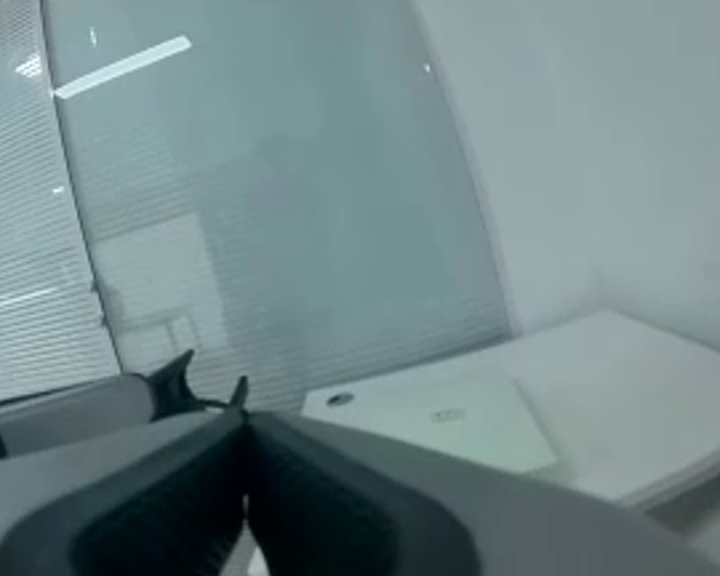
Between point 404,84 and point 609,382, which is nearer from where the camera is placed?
point 609,382

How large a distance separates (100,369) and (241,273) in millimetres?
525

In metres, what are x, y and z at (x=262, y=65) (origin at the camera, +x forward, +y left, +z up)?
(0.925, 0.236, 0.582)

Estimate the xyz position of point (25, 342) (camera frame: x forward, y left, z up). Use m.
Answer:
(0.981, 1.014, -0.215)

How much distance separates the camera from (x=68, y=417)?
6.80 inches

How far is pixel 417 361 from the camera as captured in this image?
1087 mm

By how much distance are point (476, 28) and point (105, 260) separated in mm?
1205

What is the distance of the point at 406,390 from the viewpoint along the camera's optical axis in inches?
37.32

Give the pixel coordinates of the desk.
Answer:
(676,396)

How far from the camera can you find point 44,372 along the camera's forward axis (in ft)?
3.28

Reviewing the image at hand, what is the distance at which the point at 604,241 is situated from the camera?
1.06 m

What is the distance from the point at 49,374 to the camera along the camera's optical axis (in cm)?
100.3

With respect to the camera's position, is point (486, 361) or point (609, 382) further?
point (486, 361)

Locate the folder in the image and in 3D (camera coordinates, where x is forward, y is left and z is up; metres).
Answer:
(460, 428), at (0.643, -0.159, -0.218)

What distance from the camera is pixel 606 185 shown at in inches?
41.04

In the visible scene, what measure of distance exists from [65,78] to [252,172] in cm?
66.8

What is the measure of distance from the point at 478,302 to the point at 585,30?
0.81 meters

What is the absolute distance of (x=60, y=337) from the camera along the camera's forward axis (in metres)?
0.99
